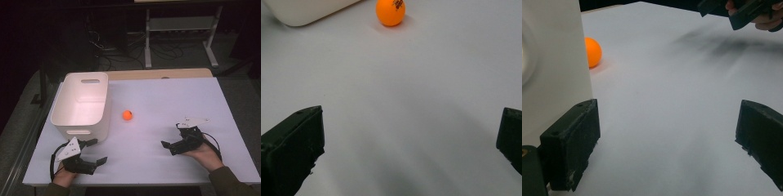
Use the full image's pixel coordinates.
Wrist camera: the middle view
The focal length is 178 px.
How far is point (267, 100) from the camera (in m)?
0.188
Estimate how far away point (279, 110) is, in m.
0.180
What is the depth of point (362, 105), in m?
0.176
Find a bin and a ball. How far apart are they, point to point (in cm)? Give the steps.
Bin: pixel (305, 10), depth ≈ 24.6 cm
Ball: pixel (390, 11), depth ≈ 22.6 cm
Gap across the image ≈ 12.0 cm
Depth gap = 24.6 − 22.6 = 2.0 cm
Total distance = √(gap across the image² + depth gap²) = √(12.0² + 2.0²) = 12.2 cm
